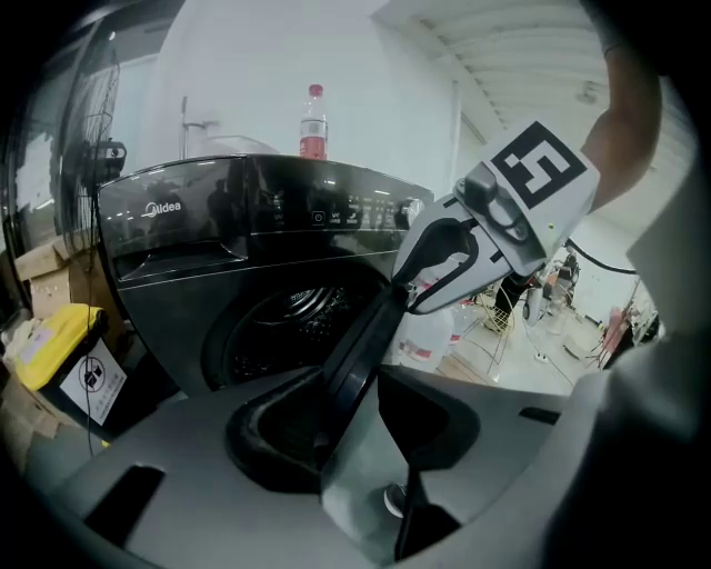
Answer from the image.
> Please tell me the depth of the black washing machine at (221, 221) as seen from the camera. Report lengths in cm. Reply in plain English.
The camera is separated from the black washing machine at (221, 221) by 16 centimeters.
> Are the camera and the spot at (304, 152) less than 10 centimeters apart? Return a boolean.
False
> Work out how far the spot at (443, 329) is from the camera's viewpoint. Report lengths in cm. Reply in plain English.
Relative to the camera, the spot at (443, 329) sits at a depth of 79 centimeters.
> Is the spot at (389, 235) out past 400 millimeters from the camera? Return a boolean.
False
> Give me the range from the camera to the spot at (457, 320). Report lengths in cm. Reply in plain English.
The spot at (457, 320) has a depth from the camera of 106 centimeters.
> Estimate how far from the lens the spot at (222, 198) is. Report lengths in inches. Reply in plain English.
The range from the camera to the spot at (222, 198) is 6 inches.
